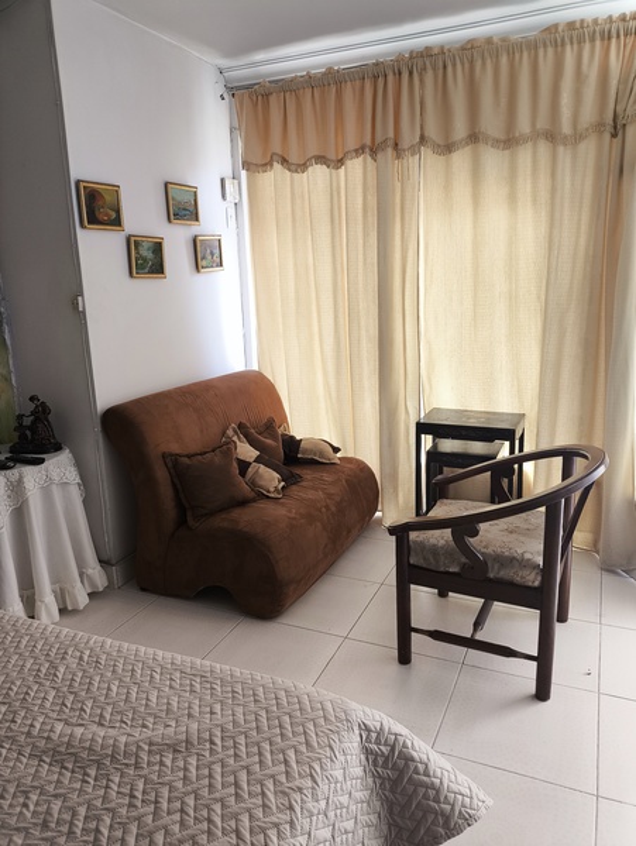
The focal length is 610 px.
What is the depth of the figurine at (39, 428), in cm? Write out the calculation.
Endpoints: (35, 394), (35, 455)
True size ~ 26.7 cm
Size in pixels = 455 - 394 = 61 px
Distance = focal length * true size / size in pixels = 610 * 26.7 / 61 = 267.0 cm
